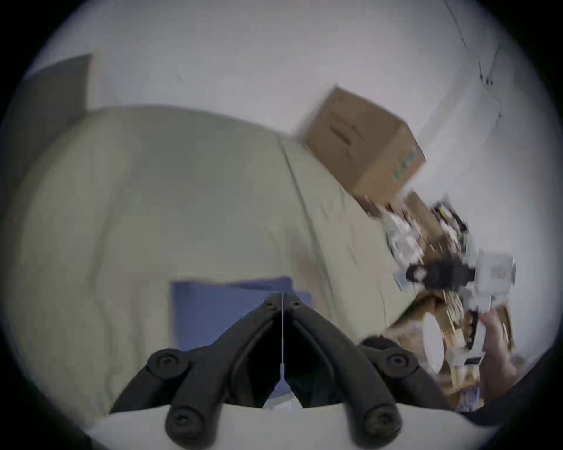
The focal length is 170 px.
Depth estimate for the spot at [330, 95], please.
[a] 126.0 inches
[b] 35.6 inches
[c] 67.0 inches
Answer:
[b]
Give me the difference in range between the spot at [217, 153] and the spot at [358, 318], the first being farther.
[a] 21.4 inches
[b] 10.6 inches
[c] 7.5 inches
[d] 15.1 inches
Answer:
[c]
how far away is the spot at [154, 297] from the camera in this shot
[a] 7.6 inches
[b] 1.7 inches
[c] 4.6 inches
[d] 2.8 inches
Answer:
[a]
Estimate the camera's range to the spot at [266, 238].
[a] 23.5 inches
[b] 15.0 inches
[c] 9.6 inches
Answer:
[b]
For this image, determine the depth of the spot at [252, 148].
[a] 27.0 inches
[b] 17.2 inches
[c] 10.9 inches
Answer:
[a]
